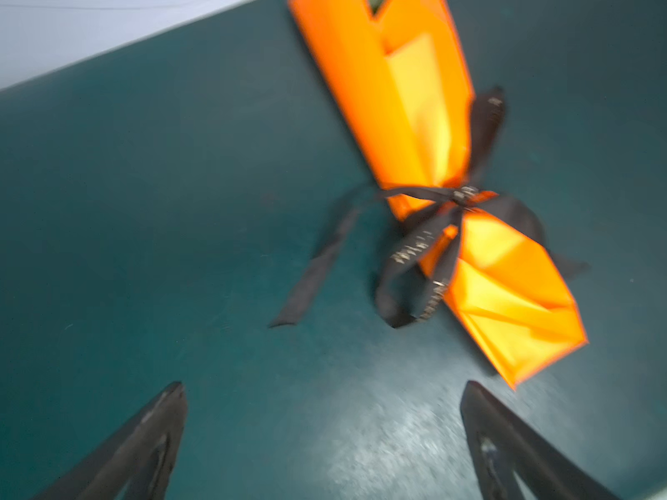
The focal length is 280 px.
Q1. The spot at (476,88) and the spot at (479,152): which is further from the camera?
A1. the spot at (476,88)

Q2. Where along the depth axis is the spot at (367,398), counting from the camera, in meters?
A2. 0.300 m

Q3. Let me know the depth of the spot at (77,390). Report lengths in meters.
A3. 0.298 m

Q4. Need depth of the spot at (441,348) from the camera. Report lengths in meters.
A4. 0.311 m

Q5. How much is the distance from the spot at (441,348) to the spot at (479,152), in meters?
A5. 0.206 m

Q6. Estimate depth: the spot at (365,123). Report lengths in meters.
A6. 0.328 m

